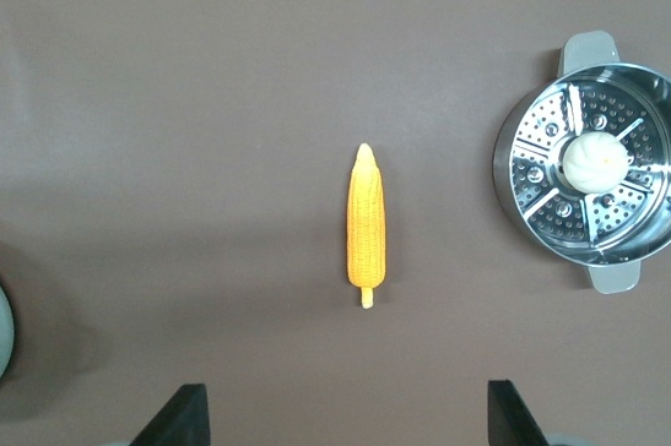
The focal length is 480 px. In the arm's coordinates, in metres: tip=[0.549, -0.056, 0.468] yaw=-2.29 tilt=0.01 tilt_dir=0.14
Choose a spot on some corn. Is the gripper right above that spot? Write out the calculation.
Corn: pixel (367, 233)
Spot straight below the gripper: (371, 226)
Gap right in the image ≈ -0.006 m
Gap up in the image ≈ -0.009 m
Image right, in the arm's axes = (cos(yaw), sin(yaw)) = (cos(-2.29), sin(-2.29)) = (-0.659, -0.752)
Image up, in the arm's axes = (-sin(yaw), cos(yaw)) = (0.752, -0.659)
Move = gap right × image right + gap up × image up = -0.006 × (-0.659, -0.752) + (-0.009) × (0.752, -0.659) = (-0.003, 0.010) m
Goal = tip + move = (0.549, -0.056) + (-0.003, 0.010) = (0.546, -0.046) m
Length of the move = √((-0.003)² + 0.010²) = 0.010 m
Lined up (within 0.02 m)? 0.010 < 0.02, so yes
